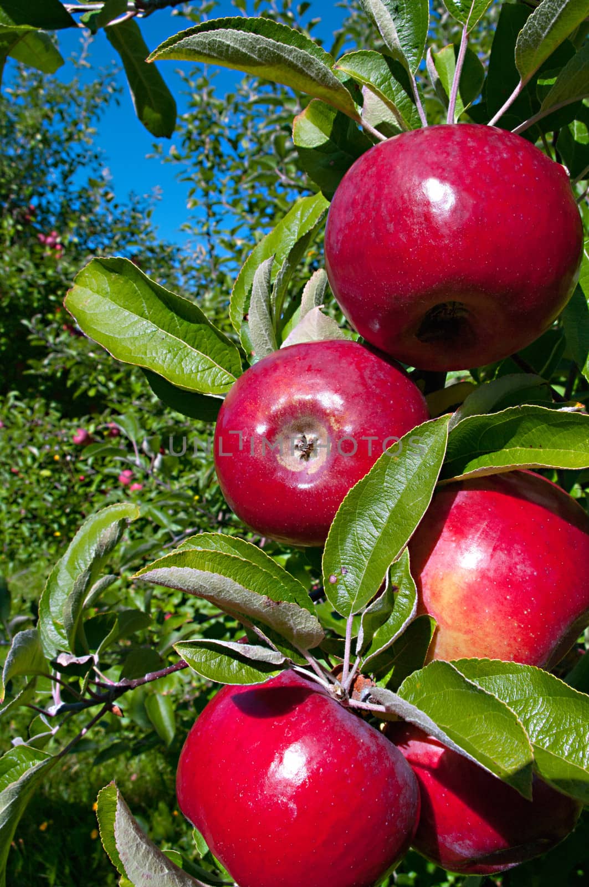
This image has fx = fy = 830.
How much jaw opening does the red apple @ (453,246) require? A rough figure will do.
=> Around 8 cm, I'd say.
